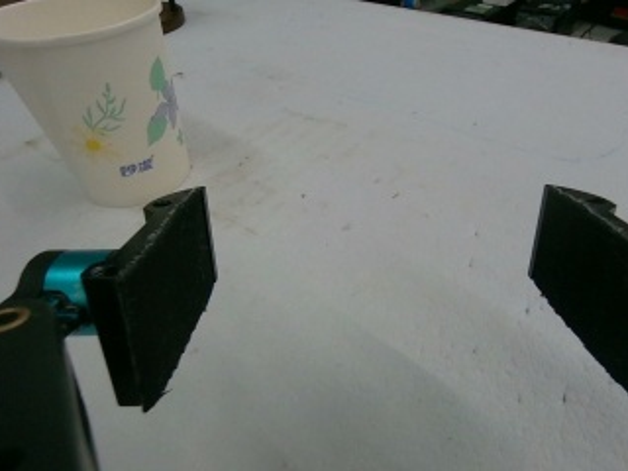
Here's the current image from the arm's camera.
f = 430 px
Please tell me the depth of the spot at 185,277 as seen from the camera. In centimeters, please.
Around 9.3 cm.

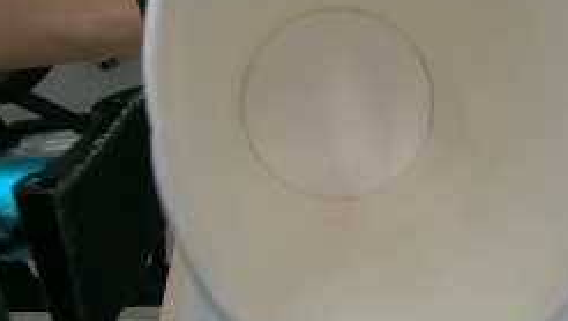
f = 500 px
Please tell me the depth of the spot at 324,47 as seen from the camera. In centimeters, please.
Around 12.1 cm.

